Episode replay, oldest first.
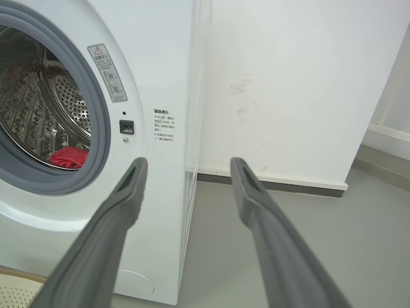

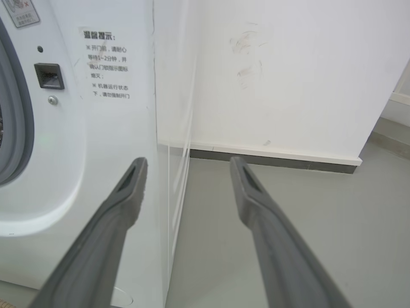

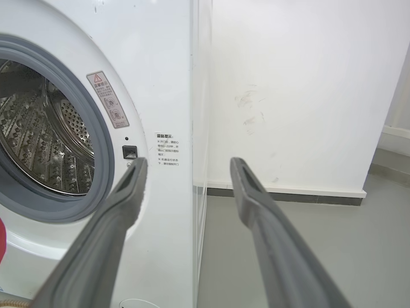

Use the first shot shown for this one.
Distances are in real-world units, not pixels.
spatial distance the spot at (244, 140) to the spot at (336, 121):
0.37 meters
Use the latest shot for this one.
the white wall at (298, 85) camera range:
0.81 meters
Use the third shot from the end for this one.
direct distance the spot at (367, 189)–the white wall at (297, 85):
0.71 meters
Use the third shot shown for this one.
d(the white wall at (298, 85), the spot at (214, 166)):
0.47 meters
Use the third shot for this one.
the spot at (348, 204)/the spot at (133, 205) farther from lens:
The spot at (348, 204)
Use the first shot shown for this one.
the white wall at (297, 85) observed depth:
0.84 meters
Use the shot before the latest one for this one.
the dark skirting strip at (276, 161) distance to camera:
0.90 meters
